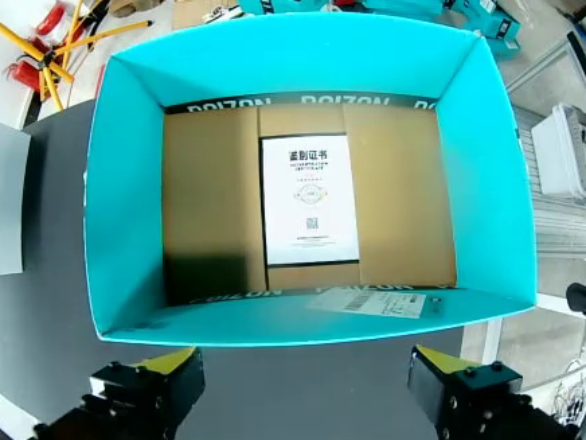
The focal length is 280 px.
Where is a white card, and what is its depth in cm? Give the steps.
Position in the image: (309, 198)
Edges: (306, 136), (313, 263)
Apparent size = √((313 - 306)² + (263 - 136)²) = 127 px
True size ≈ 16.5 cm
Depth = focal length × true size / apparent size = 280 × 16.5 / 127 = 36.4 cm
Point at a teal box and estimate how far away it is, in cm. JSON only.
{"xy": [449, 77], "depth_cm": 26.7}
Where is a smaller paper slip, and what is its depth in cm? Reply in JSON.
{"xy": [354, 302], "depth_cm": 26.8}
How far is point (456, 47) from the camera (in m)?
0.216
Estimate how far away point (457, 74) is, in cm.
25.9
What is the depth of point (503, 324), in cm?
113.7
